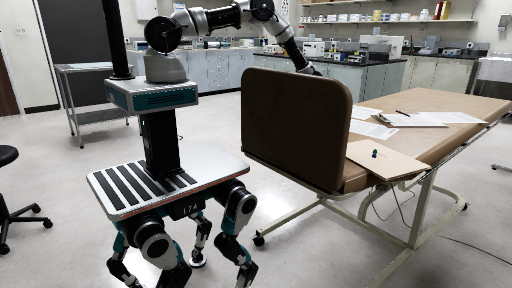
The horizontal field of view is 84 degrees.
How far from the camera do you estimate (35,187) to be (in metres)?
2.386

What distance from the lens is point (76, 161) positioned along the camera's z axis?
2.860m

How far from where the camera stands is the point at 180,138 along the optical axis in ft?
11.469

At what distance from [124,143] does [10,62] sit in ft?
8.071

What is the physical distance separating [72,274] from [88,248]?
7.86 inches

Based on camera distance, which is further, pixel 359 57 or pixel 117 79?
pixel 359 57

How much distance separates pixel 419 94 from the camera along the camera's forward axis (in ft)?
7.363

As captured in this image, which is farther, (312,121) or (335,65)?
(335,65)

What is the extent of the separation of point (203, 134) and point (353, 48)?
92.56 inches

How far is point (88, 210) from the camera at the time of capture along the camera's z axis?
2.094 m

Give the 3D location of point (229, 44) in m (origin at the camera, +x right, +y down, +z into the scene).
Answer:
(-0.560, -2.104, 5.979)

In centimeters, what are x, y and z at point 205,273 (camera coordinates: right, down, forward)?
(-28.0, 71.7, 156.6)

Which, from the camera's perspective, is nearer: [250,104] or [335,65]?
[250,104]

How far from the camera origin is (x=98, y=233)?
186.1cm

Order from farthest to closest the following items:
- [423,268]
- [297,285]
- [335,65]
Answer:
1. [335,65]
2. [423,268]
3. [297,285]

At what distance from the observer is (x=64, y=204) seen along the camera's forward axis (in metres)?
2.161

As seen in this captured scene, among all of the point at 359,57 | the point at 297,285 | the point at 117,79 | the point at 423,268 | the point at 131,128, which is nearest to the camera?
the point at 117,79

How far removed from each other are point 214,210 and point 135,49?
151.39 inches

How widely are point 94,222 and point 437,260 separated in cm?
222.2

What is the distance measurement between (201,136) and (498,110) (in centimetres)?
285.3

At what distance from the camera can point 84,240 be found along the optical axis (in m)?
1.798

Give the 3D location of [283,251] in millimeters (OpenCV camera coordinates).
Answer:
(168, 657, 1729)

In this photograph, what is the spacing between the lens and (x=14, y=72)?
4.161 meters
